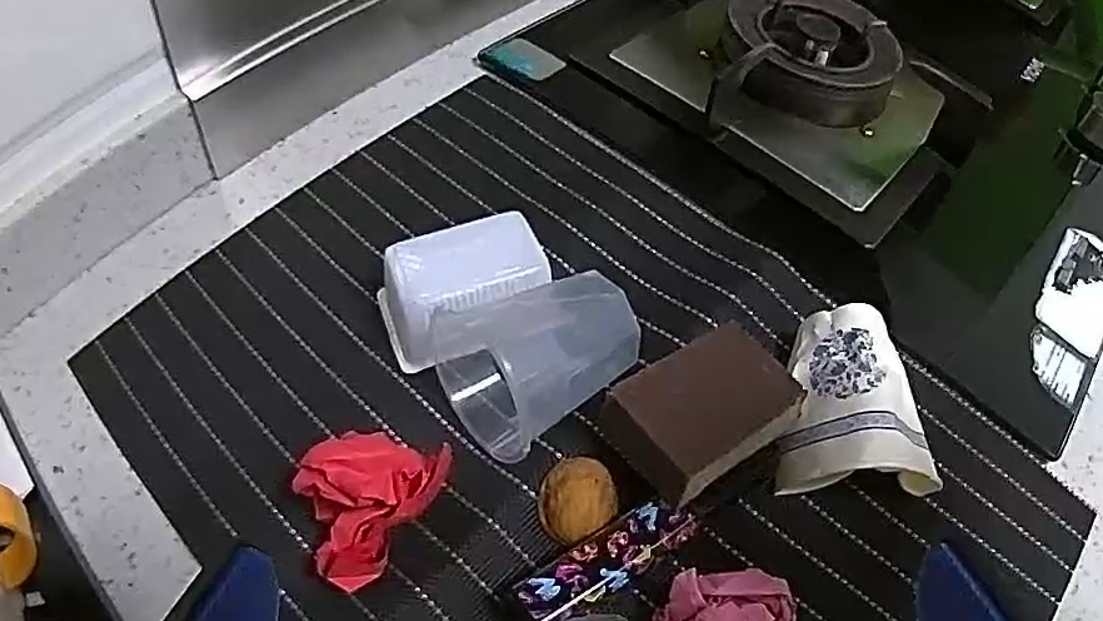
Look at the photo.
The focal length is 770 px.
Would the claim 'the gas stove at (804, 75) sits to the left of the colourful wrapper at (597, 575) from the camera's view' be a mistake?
yes

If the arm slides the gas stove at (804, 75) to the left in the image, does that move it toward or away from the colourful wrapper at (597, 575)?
toward

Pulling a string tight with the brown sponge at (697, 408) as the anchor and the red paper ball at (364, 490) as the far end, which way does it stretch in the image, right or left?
left

